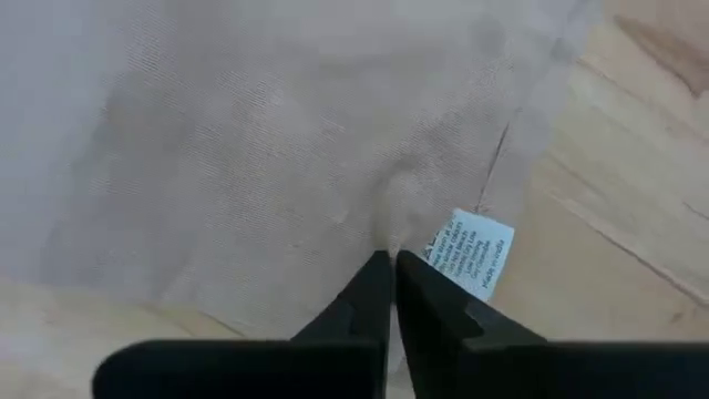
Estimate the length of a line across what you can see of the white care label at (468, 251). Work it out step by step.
Physical span: about 2.5 cm
Edges: (435, 237), (503, 266)
Span in the image = sqrt((503 - 435)^2 + (266 - 237)^2) = 74 px
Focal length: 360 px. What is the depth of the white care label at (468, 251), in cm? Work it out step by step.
Distance from the camera = focal length * physical span / span in the image = 360 * 2.5 / 74 = 12.2 cm
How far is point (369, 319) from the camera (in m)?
0.06
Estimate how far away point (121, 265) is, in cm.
11.0
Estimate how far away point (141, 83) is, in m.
0.10
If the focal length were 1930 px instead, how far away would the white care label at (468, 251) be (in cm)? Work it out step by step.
Distance from the camera = focal length * physical span / span in the image = 1930 * 2.5 / 74 = 65.2 cm
